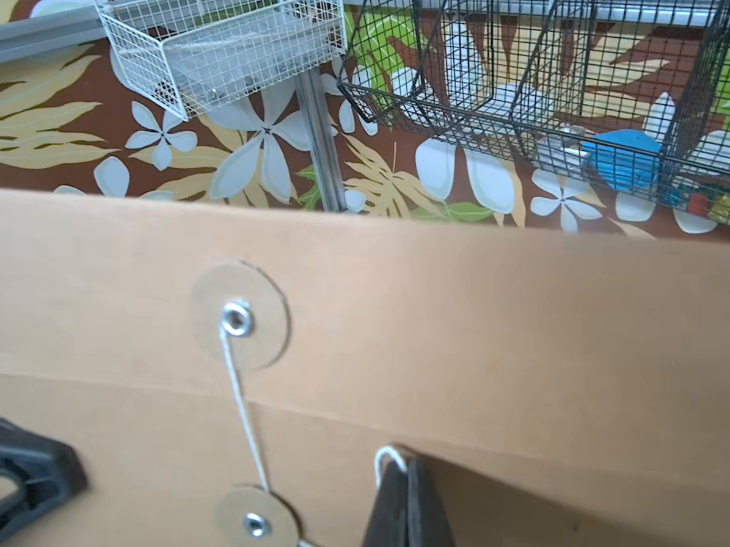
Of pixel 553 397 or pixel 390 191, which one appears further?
pixel 390 191

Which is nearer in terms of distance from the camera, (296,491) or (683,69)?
(296,491)

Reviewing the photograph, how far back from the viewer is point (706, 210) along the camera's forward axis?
0.286 metres

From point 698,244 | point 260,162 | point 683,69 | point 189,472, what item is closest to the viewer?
point 698,244

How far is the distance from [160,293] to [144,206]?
0.059 feet

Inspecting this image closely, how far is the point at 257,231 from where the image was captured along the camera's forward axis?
0.276 feet

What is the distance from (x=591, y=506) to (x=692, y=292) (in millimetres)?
48

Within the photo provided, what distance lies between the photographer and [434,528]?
74 millimetres

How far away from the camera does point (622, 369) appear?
7.3 centimetres

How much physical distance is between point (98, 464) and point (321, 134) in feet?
2.486

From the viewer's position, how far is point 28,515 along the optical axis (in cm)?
12.7

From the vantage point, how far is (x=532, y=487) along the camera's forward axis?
0.287 feet

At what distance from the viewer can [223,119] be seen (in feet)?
2.287

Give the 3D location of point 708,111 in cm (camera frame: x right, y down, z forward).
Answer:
(32.0, -14.0, 34.6)

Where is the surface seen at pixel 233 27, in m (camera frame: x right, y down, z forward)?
(-0.193, -0.343, 0.616)

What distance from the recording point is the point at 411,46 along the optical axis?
55.7 centimetres

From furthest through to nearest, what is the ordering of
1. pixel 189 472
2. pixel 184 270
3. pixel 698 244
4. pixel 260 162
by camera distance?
1. pixel 260 162
2. pixel 189 472
3. pixel 184 270
4. pixel 698 244

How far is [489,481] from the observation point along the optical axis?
9.0 centimetres

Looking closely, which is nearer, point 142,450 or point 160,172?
point 142,450

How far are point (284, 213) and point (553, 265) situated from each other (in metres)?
0.052

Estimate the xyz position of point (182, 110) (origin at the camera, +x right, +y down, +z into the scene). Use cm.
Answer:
(-20.6, -17.5, 48.3)

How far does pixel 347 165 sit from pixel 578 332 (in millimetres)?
798
